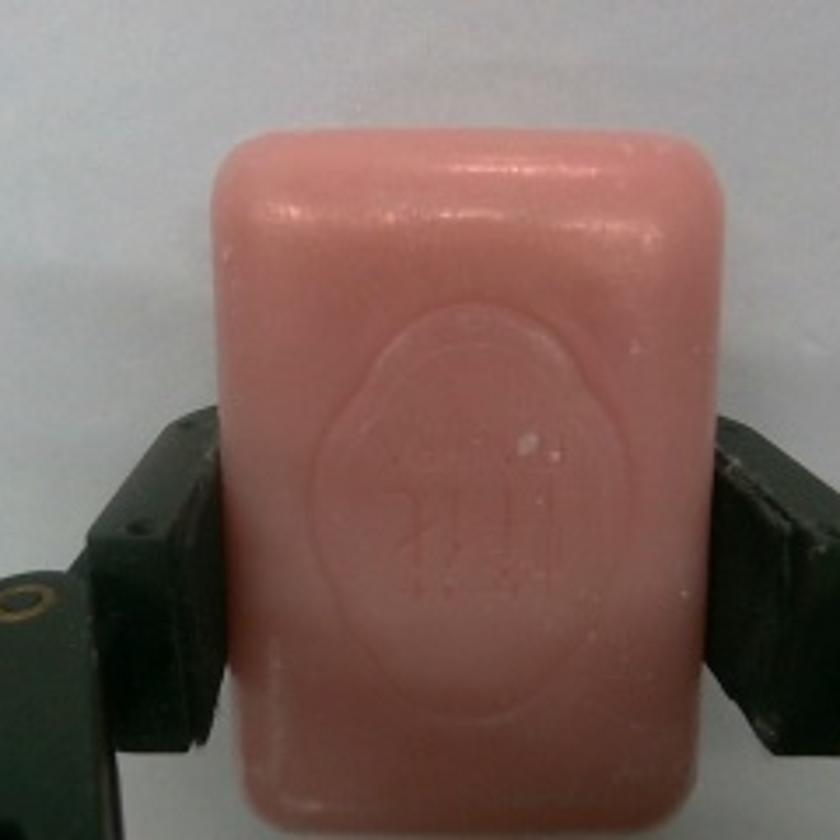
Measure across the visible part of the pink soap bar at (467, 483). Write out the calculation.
Real size ≈ 4.7 cm
Edges: (225, 483), (708, 483)
Apparent size = 708 - 225 = 483 px
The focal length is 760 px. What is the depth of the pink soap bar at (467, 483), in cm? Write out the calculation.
Distance from the camera = focal length × real size / apparent size = 760 × 4.7 / 483 = 7.4 cm
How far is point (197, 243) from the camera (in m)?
0.101
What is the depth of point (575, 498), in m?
0.070
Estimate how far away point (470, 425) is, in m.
0.069
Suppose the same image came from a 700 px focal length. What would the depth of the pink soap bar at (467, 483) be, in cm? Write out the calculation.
Distance from the camera = focal length × real size / apparent size = 700 × 4.7 / 483 = 6.8 cm
